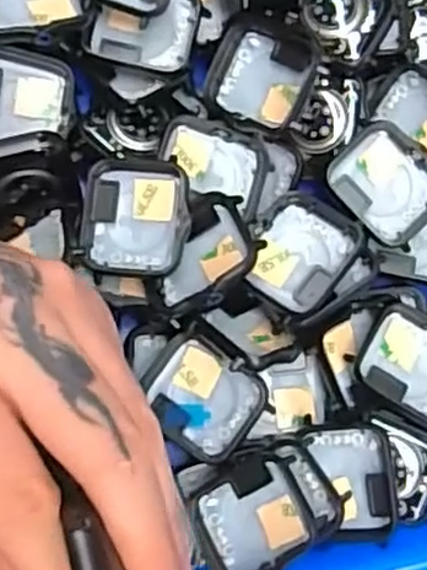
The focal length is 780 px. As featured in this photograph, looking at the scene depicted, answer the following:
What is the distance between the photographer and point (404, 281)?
1.003ft

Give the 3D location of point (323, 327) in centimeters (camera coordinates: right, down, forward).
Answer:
(4.1, 1.6, 29.0)

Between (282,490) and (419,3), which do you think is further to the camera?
(419,3)

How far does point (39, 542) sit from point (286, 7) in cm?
21.8

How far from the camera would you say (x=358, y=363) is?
11.50 inches

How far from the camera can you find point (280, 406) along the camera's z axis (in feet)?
1.016

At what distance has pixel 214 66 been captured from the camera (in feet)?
1.021

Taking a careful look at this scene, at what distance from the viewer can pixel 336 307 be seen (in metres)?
0.289

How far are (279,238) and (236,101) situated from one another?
0.190 ft

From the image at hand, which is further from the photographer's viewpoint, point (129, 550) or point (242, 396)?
point (242, 396)

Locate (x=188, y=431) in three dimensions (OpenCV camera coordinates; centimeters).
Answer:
(-0.9, 5.5, 29.4)

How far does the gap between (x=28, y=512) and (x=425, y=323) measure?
0.577 feet

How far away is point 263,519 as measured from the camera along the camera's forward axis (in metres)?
0.285

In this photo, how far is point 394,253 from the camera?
0.309 meters

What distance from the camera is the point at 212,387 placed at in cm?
29.9

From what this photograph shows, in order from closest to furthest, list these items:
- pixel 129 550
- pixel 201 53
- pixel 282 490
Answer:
pixel 129 550 < pixel 282 490 < pixel 201 53

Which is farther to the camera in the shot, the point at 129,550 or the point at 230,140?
the point at 230,140

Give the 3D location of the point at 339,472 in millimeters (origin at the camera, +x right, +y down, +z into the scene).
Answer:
(47, 70, 294)

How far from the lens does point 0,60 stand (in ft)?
0.978

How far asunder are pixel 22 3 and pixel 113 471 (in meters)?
0.199

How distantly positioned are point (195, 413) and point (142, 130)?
110 millimetres

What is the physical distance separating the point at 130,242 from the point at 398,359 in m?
0.112

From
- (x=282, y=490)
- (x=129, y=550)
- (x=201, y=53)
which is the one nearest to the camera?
(x=129, y=550)
